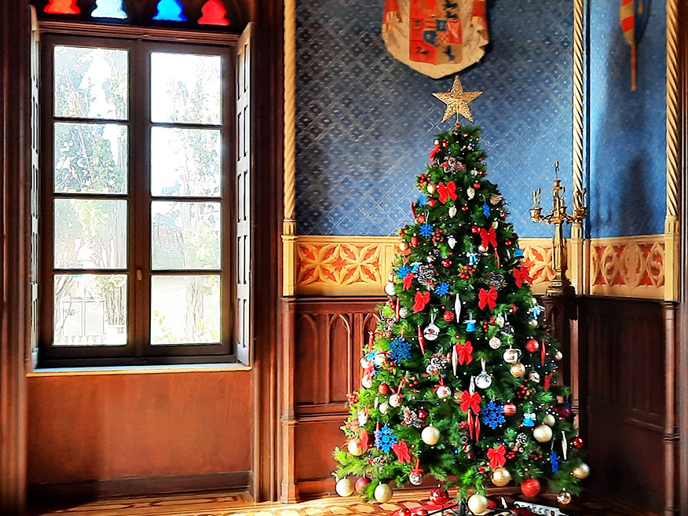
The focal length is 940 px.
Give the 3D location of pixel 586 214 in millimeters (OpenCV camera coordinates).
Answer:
(1573, -286, 5983)

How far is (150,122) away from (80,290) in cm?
117

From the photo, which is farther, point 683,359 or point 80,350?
point 80,350

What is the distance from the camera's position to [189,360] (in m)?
6.20

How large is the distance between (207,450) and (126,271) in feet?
4.14

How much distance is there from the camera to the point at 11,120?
5.61 metres

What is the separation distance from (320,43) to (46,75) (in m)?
1.74

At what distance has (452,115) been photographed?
5.85 meters

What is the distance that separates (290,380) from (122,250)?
4.60 ft

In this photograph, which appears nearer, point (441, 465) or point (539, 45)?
point (441, 465)

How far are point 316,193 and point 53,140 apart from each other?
1700 mm

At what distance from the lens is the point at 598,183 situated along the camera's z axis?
5979mm

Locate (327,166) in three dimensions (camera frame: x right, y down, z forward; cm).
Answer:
(-10, -57, 590)

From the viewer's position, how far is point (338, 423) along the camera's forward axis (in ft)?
19.4

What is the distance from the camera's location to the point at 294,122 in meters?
5.80

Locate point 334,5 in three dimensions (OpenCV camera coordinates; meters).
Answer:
(-0.06, -1.59, 5.92)

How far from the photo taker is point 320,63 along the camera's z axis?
589cm

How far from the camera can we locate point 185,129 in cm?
624

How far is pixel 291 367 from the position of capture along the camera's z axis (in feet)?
19.0

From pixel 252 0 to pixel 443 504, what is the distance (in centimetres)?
327

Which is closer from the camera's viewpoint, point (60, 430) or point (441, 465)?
point (441, 465)
